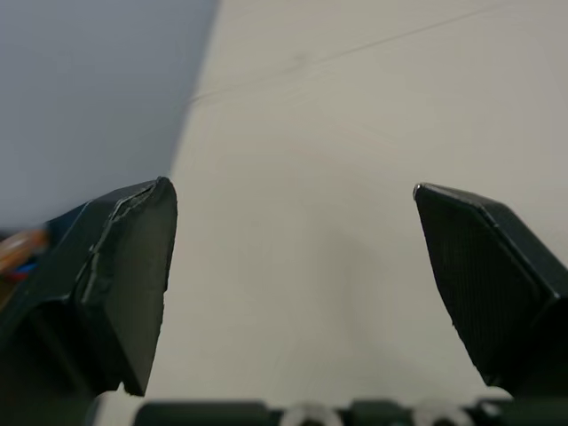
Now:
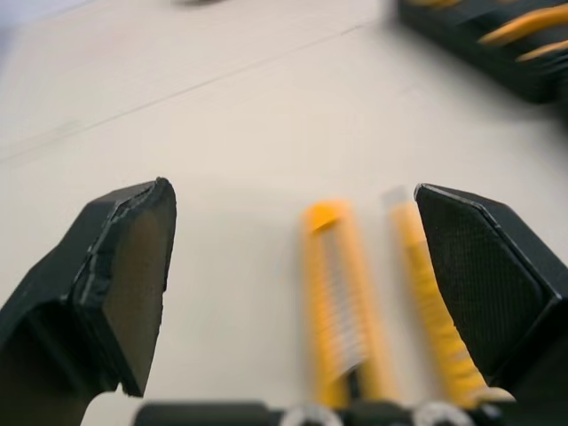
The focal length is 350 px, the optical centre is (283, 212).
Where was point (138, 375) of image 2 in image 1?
on the gripper
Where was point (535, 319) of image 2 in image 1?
on the gripper
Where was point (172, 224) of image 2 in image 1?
on the gripper
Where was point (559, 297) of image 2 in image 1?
on the gripper
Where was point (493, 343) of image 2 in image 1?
on the gripper
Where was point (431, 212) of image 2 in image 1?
on the gripper
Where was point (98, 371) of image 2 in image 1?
on the gripper
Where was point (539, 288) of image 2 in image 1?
on the gripper
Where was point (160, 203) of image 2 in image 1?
on the gripper
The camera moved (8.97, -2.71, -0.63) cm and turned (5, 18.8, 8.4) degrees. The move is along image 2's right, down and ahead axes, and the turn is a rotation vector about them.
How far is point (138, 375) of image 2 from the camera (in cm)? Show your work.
Same point in image 1: it moves with the camera, so can't triangulate
Estimated depth ≈ 6.6 cm
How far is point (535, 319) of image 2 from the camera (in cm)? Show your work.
Same point in image 1: it moves with the camera, so can't triangulate
Estimated depth ≈ 5.7 cm
